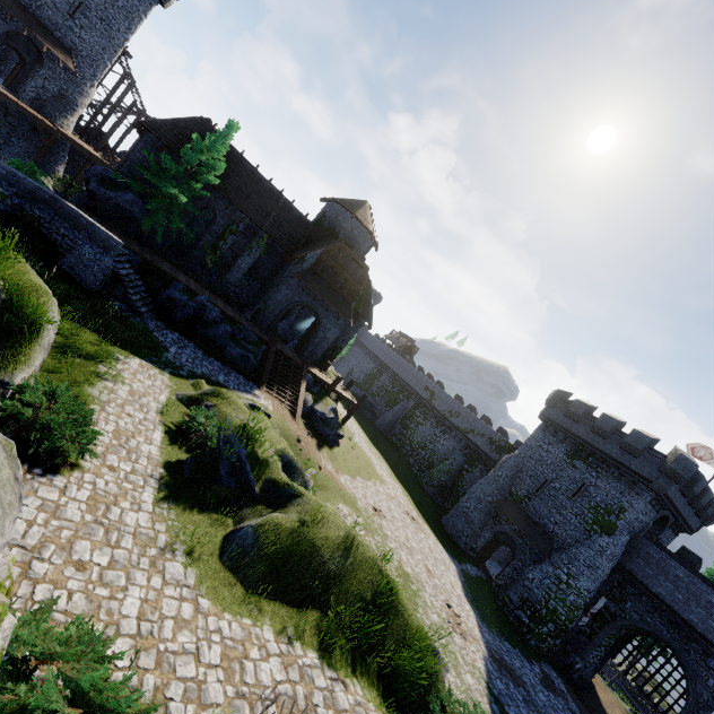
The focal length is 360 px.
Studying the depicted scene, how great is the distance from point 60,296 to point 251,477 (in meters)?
11.5

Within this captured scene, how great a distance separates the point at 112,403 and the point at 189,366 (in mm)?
7294

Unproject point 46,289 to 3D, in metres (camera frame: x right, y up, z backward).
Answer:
(-7.39, 1.61, -8.62)

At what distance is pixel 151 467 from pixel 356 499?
17.0 m

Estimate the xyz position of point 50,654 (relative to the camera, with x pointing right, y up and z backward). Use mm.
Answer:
(-3325, -3223, -3910)

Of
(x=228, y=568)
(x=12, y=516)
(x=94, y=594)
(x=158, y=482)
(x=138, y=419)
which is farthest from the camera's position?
(x=138, y=419)

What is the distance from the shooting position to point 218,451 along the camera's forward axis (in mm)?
10625

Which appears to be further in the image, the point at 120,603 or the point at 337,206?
the point at 337,206

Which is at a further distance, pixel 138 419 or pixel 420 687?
pixel 138 419

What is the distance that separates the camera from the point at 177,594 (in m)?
6.63

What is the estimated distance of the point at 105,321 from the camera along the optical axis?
51.0 feet

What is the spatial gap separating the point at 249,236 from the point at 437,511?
31394 mm

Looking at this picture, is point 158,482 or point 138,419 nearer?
point 158,482

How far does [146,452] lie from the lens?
9688 millimetres

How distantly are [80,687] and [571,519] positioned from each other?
3283 cm

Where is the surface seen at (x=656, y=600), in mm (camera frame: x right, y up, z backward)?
(20554, -16667, -24749)

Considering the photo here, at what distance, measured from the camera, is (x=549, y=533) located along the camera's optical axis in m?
28.8

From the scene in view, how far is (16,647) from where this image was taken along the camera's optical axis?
12.3 ft

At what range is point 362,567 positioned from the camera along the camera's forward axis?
10.0 metres

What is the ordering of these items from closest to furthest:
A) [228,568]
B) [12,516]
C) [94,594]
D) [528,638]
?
[12,516]
[94,594]
[228,568]
[528,638]

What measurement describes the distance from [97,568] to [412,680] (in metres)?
7.65

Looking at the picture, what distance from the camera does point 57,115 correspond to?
30742 mm

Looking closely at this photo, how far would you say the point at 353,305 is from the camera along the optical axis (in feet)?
96.5
